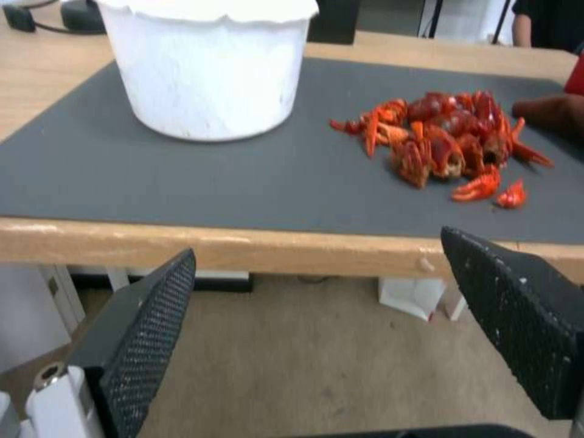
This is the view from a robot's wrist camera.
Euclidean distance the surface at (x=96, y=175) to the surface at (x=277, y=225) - 16.3 cm
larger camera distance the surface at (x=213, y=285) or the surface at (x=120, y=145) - the surface at (x=213, y=285)
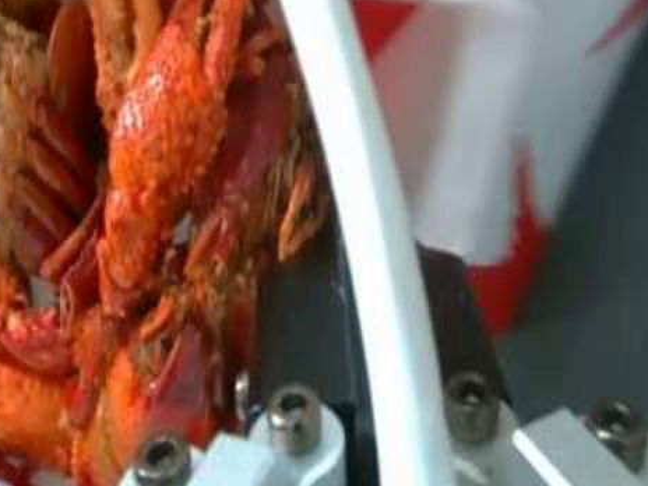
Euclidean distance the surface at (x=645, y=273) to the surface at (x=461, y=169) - 16.0 cm
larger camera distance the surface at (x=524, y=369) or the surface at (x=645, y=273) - the surface at (x=524, y=369)
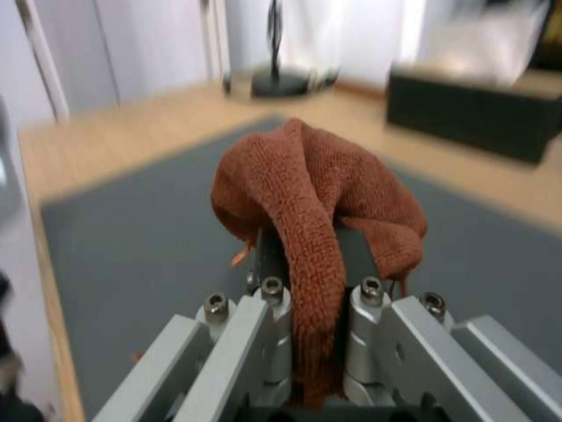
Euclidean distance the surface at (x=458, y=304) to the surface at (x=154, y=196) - 35.3 cm
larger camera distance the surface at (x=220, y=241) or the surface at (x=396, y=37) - the surface at (x=396, y=37)
